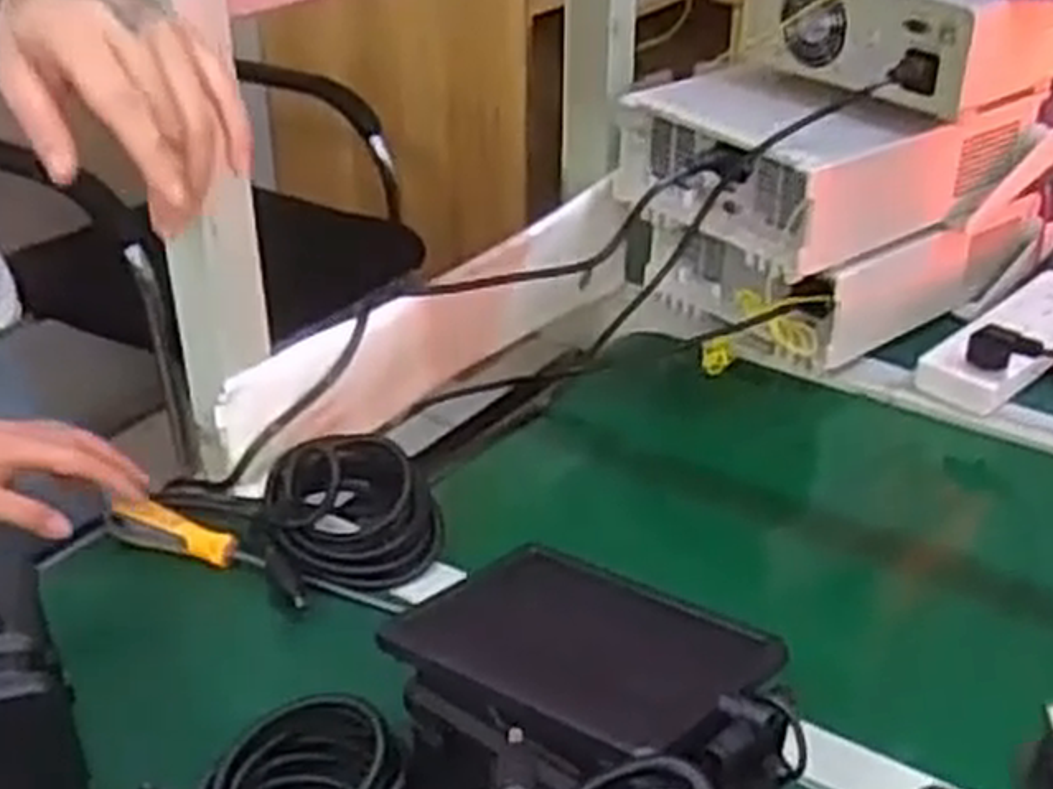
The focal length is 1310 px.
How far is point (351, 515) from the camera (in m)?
0.85
